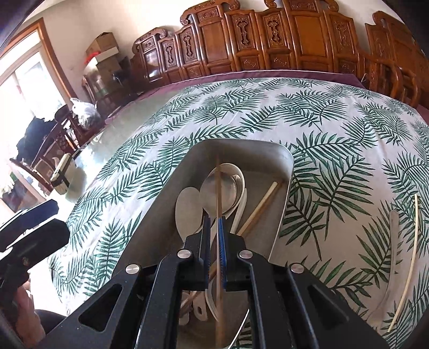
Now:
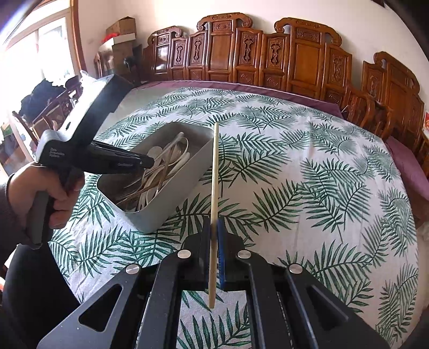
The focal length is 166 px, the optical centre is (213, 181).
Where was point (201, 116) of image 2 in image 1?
[231, 118]
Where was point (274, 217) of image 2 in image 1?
[383, 265]
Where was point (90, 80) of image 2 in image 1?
[83, 105]
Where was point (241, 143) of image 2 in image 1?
[309, 153]
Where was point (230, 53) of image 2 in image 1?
[226, 40]
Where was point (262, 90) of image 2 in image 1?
[274, 73]
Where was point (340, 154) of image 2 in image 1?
[403, 143]
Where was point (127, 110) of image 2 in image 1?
[128, 129]
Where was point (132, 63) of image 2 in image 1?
[122, 77]
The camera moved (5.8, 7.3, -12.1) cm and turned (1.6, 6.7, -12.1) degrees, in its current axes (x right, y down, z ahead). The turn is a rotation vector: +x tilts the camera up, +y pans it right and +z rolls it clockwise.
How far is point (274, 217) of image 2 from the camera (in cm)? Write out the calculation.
Same point in image 1: (383, 265)
Lens distortion: too large to triangulate
Depth by eye ≈ 21.8 cm
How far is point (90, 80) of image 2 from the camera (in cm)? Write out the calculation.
Same point in image 1: (83, 105)
Lens distortion: too large to triangulate
Depth by eye ≈ 125.1 cm
